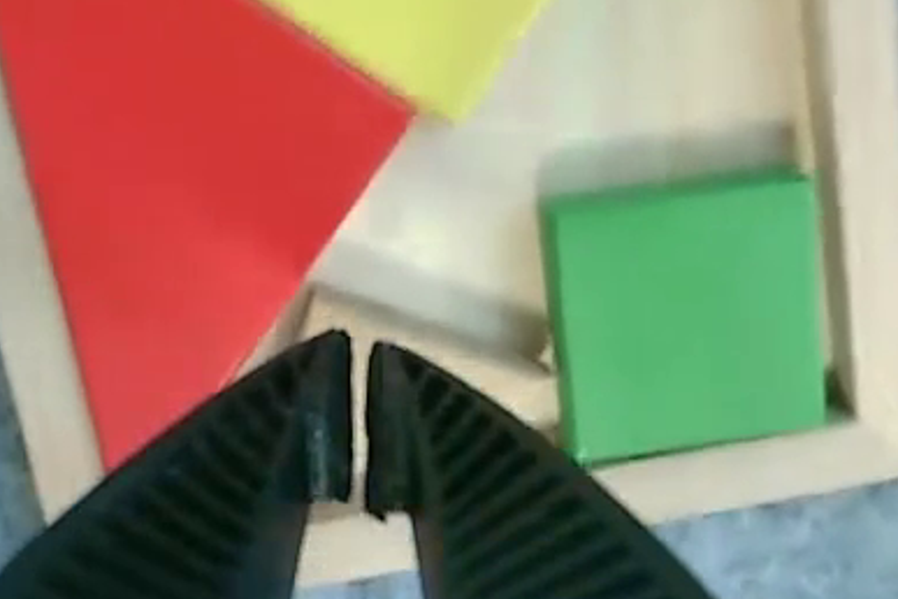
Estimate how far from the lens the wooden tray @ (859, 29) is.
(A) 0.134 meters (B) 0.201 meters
(A) 0.134 meters
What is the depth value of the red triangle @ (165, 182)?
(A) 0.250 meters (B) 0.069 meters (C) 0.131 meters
(C) 0.131 meters
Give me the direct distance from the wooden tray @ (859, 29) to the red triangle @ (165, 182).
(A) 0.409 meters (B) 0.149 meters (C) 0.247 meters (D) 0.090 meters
(D) 0.090 meters
